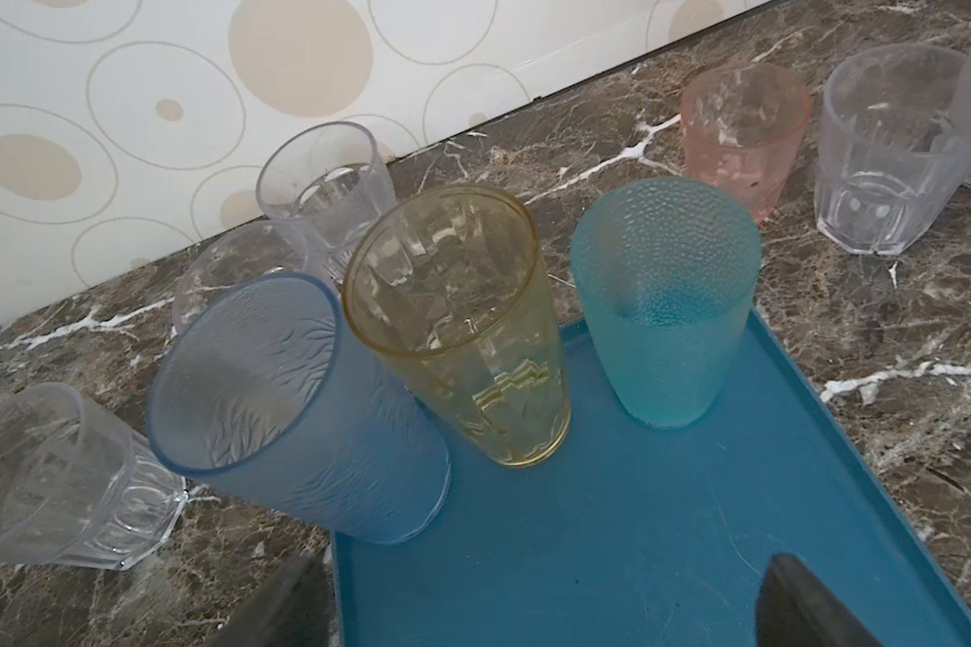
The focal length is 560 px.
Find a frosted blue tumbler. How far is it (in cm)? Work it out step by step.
Pixel: (359, 454)
Endpoints: (272, 508), (343, 322)
Size in pixels = √((343 − 272)² + (508 − 322)²) = 199 px
True size ≈ 7.6 cm
Distance = focal length × true size ÷ size in pixels = 560 × 7.6 ÷ 199 = 21.4 cm
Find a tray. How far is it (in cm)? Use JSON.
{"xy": [548, 634], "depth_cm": 26.8}
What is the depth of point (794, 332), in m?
0.333
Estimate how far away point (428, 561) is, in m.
0.299
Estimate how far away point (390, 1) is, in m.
0.439
